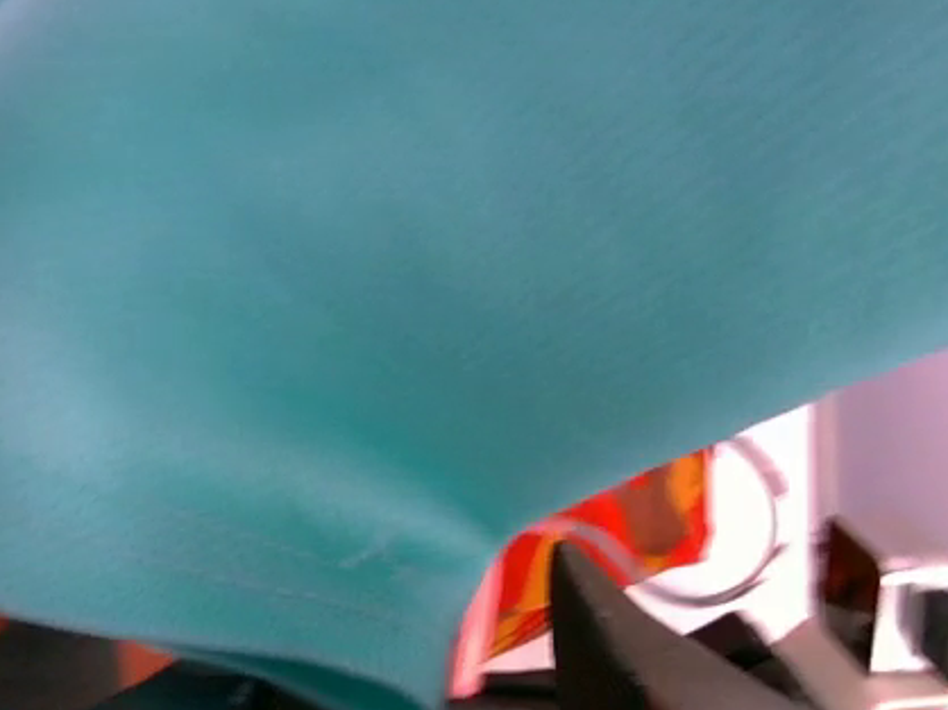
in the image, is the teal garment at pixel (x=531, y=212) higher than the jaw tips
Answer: Yes.
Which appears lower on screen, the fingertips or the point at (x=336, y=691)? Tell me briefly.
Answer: In the frame, the point at (x=336, y=691) appears lower than the fingertips.
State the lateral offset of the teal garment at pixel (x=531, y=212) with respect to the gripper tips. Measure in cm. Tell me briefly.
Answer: For the teal garment at pixel (x=531, y=212): 0.9 cm right.
